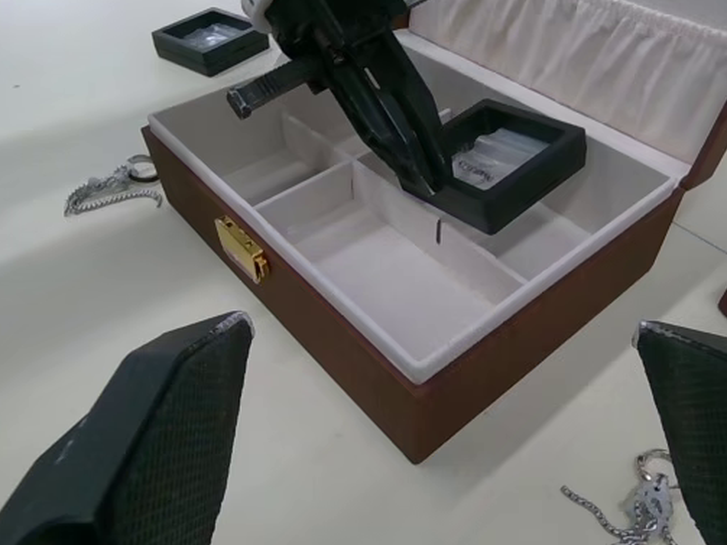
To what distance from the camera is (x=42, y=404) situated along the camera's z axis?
9.87 inches

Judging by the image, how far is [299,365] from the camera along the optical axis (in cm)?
25.8

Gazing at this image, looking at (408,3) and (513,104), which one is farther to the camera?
(513,104)

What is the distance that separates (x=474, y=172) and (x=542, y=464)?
0.474ft

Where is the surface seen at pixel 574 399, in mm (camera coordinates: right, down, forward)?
(91, 55, 236)

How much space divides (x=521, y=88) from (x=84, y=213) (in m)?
0.266

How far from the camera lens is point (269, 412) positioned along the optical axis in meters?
0.241

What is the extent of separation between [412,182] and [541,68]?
10.9 cm

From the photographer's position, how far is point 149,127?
311 millimetres

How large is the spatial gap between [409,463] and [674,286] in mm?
167

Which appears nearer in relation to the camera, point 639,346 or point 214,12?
point 639,346

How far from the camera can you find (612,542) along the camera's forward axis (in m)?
0.193

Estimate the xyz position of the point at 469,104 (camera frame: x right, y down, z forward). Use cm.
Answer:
(6.3, -9.9, 33.2)

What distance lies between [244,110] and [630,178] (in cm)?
18.4

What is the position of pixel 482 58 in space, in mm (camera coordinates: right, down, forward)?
(72, -129, 340)

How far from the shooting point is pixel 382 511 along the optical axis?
20.8 cm

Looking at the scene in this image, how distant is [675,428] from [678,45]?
0.230 metres

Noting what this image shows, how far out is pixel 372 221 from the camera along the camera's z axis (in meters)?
0.314

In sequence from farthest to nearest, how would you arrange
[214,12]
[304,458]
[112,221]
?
[214,12] → [112,221] → [304,458]

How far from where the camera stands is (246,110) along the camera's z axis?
0.258 meters

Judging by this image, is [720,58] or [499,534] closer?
[499,534]

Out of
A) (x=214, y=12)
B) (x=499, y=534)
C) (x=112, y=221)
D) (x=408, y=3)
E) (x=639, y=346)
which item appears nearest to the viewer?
(x=639, y=346)

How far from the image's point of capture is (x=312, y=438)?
0.231 meters
